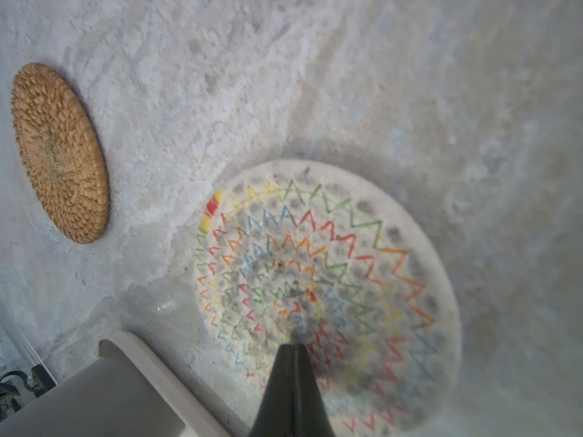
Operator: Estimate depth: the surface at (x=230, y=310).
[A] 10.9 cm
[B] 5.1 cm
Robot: A
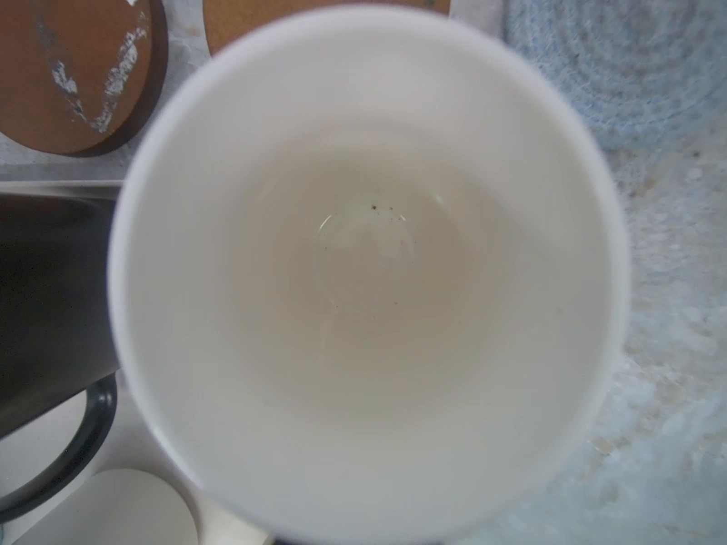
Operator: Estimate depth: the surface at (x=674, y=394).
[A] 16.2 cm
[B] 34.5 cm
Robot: A
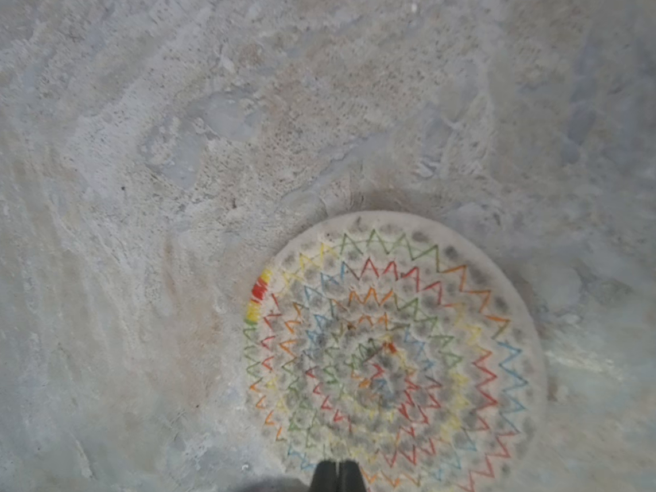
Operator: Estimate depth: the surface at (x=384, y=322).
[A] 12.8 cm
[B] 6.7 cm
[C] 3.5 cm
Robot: A
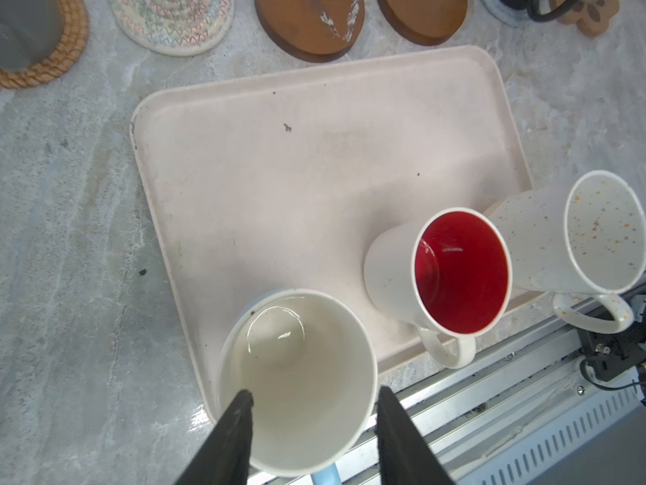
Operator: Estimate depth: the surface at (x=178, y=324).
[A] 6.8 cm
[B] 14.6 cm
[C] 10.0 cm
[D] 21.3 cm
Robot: D
